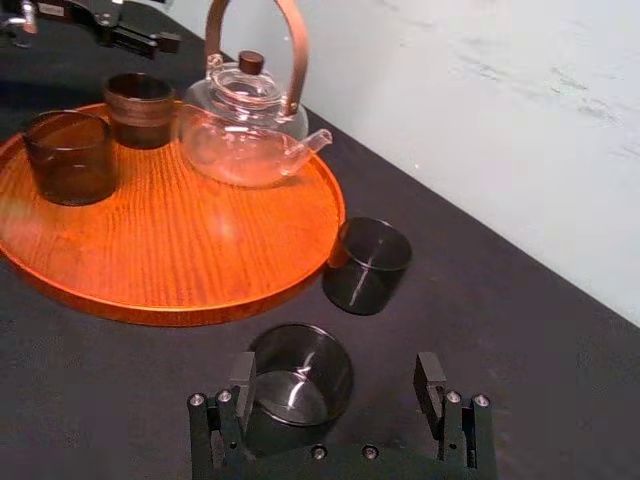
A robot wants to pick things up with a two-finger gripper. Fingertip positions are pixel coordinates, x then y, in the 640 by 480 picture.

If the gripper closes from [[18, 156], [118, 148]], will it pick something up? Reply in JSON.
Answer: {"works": true}

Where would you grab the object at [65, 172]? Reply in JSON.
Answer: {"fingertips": [[13, 162], [127, 155]]}

